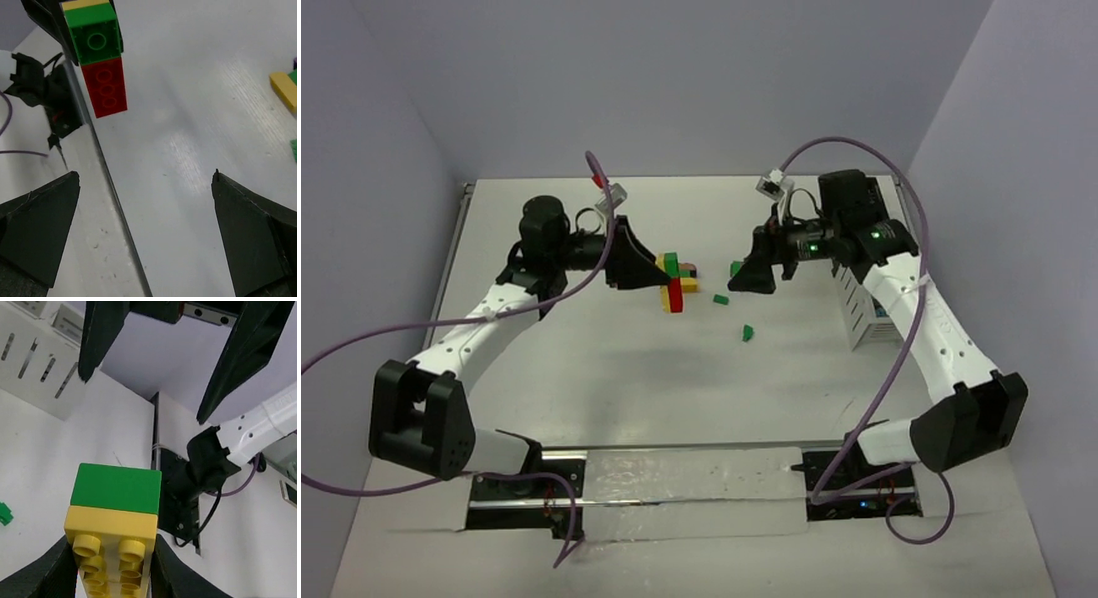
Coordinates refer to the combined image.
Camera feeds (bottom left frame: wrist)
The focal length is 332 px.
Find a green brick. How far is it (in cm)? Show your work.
Location: (116, 487)
Opposite edges: (76, 483), (159, 492)
Size in the image = √((159 − 76)² + (492 − 483)²) = 83 px
True size ≈ 3.1 cm
Distance from the camera = focal length × true size ÷ size in the image = 332 × 3.1 ÷ 83 = 12.4 cm
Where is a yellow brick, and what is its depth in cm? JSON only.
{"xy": [111, 563], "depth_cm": 13.1}
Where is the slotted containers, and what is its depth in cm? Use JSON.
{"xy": [18, 345], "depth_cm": 46.4}
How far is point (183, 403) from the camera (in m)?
0.814
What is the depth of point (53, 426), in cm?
55.0
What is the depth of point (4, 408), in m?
0.509
